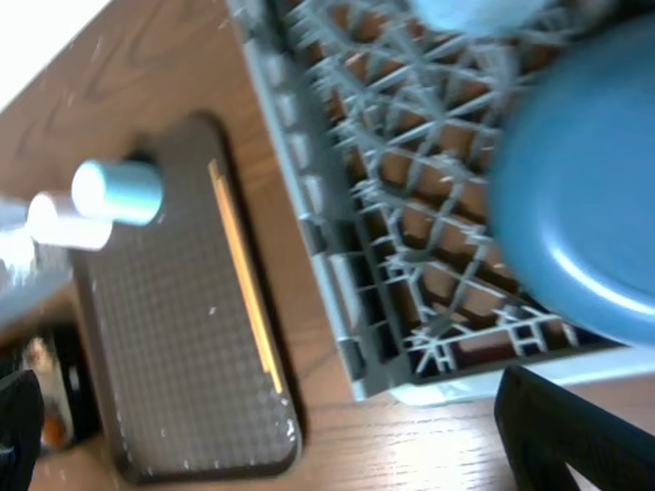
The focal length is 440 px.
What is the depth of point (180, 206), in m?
0.538
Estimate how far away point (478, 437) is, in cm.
35.8
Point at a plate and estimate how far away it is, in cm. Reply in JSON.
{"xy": [616, 205], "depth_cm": 23.4}
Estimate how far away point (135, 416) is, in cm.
57.8
